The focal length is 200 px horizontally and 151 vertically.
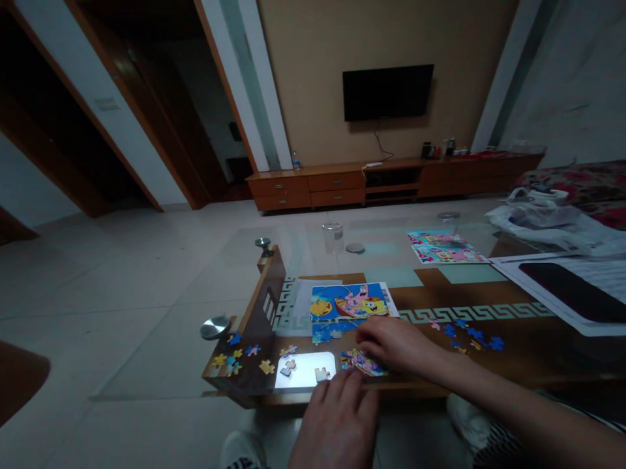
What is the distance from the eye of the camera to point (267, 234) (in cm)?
158.6

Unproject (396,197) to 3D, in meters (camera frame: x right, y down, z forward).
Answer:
(0.747, -0.438, 1.757)

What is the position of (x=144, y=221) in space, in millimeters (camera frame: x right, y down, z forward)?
(-1583, -158, 2022)

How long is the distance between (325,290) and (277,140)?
183.0 cm

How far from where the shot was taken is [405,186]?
1.663m

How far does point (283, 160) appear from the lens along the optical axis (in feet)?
6.164

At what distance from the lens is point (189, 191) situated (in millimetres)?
2162

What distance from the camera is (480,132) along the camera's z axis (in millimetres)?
1696

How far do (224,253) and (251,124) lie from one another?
55.67 inches

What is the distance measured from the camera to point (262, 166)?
1.905 m

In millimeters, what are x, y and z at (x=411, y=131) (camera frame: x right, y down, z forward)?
(866, -1200, 1713)

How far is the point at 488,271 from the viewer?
1.463ft

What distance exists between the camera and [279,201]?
69.50 inches

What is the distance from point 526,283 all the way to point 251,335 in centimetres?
76.2

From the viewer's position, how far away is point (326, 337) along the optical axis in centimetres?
34.8
